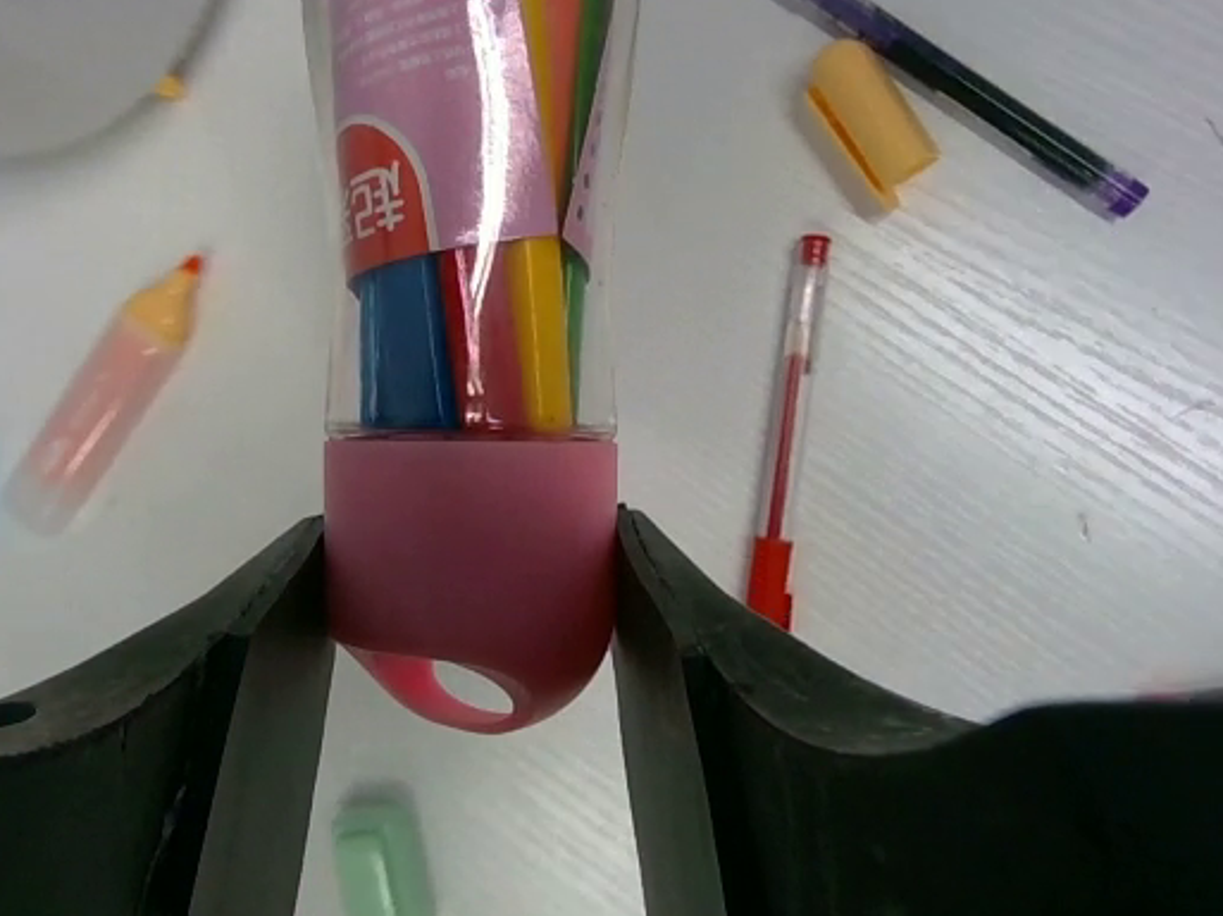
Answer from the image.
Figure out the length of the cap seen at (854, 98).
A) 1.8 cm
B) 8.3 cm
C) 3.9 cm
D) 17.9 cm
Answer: C
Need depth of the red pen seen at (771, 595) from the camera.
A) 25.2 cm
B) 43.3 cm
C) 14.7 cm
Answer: A
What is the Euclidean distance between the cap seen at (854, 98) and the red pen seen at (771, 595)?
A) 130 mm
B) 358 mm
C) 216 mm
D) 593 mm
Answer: A
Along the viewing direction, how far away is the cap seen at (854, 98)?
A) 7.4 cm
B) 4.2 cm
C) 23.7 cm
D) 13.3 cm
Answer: C
